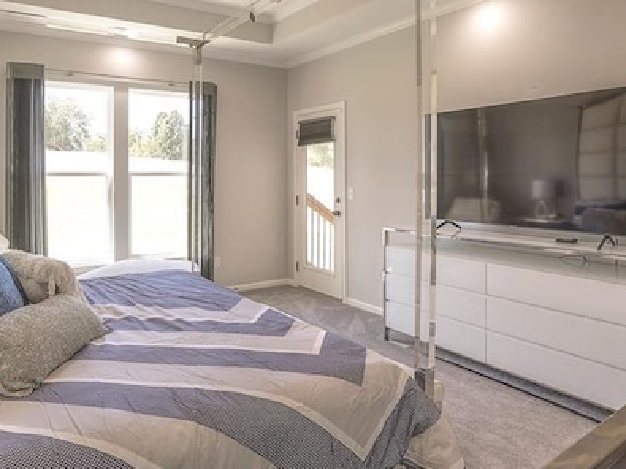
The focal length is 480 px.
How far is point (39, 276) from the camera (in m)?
2.07
